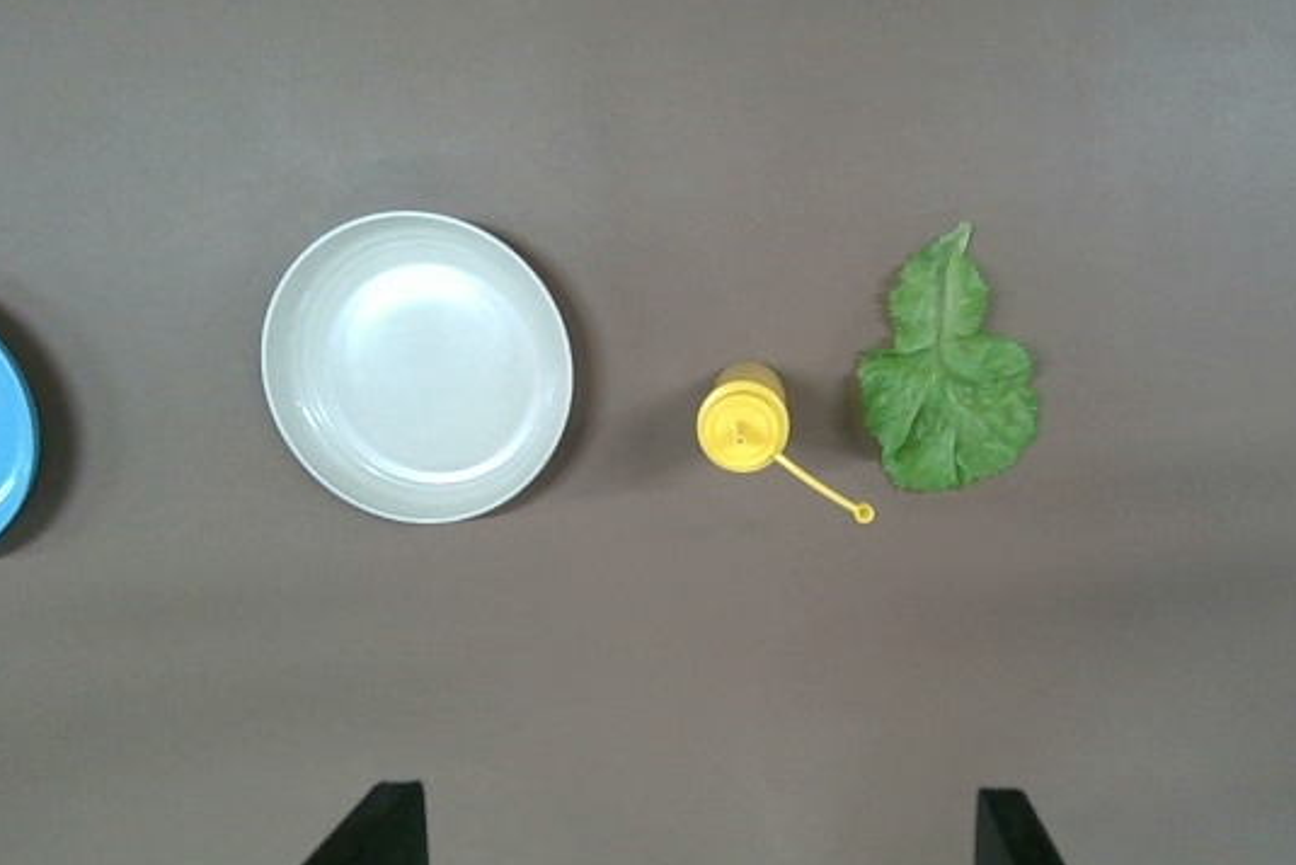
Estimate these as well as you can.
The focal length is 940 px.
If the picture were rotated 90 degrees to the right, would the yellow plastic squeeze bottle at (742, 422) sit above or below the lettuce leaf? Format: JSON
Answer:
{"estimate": "above"}
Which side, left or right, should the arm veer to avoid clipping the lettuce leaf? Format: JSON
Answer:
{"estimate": "left"}
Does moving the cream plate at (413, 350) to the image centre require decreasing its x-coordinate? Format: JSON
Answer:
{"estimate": "no"}
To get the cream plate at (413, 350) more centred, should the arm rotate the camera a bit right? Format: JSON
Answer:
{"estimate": "no"}
